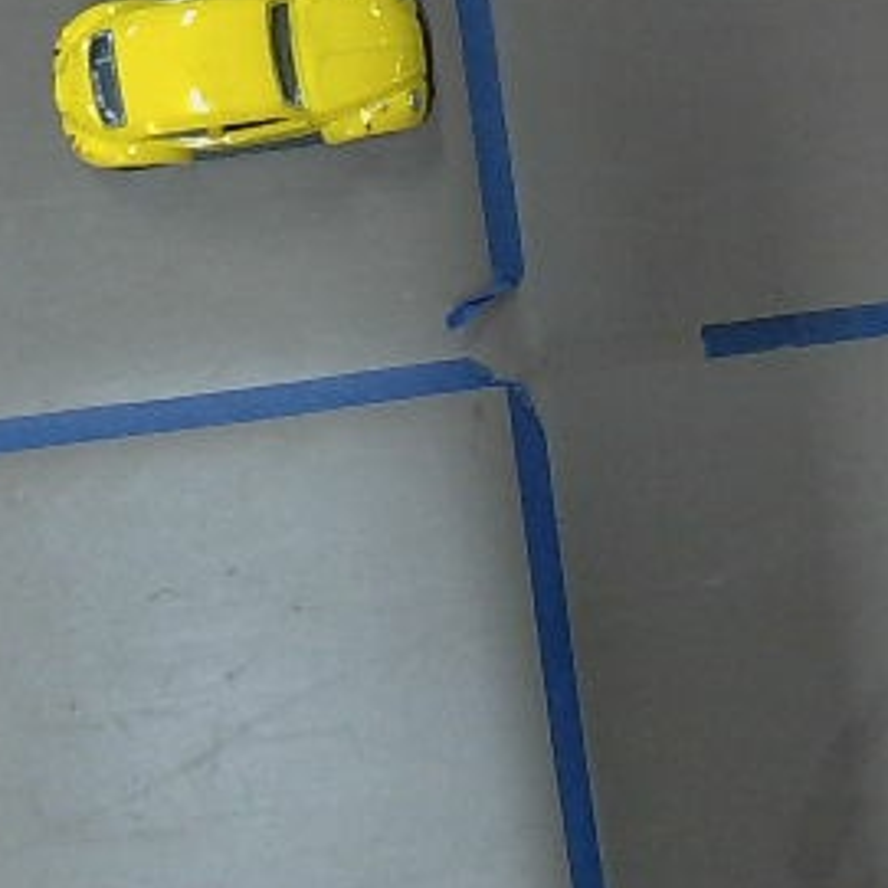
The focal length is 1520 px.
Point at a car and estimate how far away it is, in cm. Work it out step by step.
Pixel: (162, 83)
Edges: (54, 96), (423, 42)
Size in the image = √((423 − 54)² + (96 − 42)²) = 373 px
True size ≈ 10.6 cm
Depth = focal length × true size / size in the image = 1520 × 10.6 / 373 = 43.2 cm
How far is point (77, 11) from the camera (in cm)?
45.3
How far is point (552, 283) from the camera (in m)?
0.463
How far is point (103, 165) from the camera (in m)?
0.442
